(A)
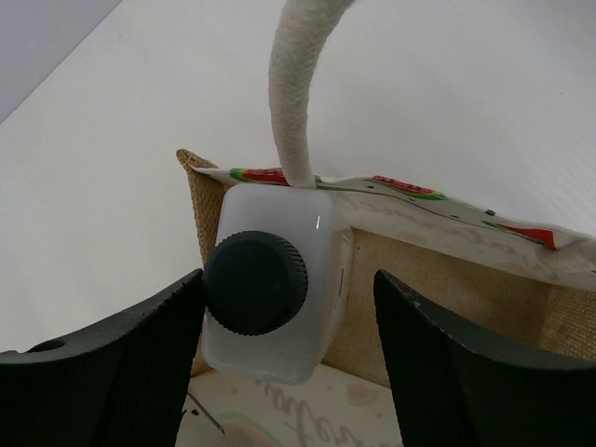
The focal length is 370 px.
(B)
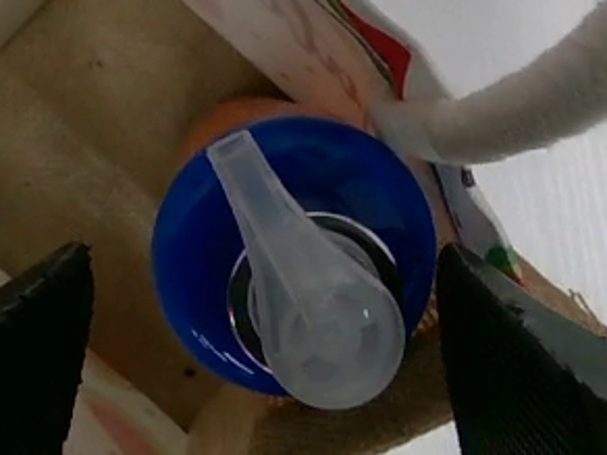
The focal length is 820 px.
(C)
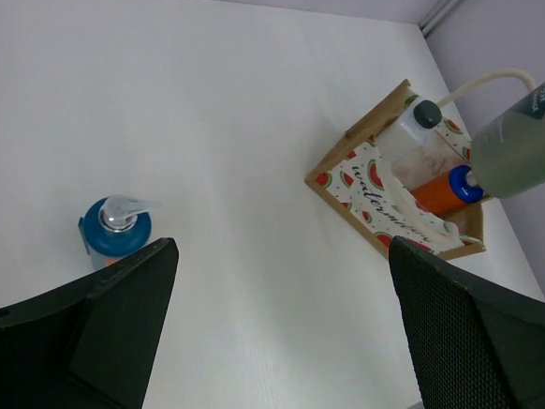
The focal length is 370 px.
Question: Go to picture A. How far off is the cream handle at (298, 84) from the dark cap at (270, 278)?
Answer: 2.5 inches.

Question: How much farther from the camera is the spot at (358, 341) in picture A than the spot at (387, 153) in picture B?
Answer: 5.3 inches.

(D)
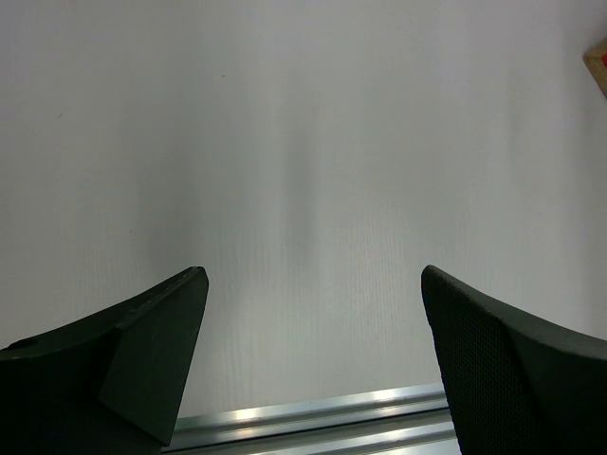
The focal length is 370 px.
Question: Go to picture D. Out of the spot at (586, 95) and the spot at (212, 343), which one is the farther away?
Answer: The spot at (586, 95).

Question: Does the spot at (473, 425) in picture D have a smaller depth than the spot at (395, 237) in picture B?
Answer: Yes.

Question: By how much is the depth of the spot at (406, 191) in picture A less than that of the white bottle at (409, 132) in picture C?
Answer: 12.1 inches.

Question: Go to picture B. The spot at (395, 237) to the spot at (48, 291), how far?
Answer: 2.5 inches.

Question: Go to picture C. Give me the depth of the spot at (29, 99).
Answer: 17.9 inches.

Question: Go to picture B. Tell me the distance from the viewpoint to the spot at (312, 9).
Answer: 6.4 inches.

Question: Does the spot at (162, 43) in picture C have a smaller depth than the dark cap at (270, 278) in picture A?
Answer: No.

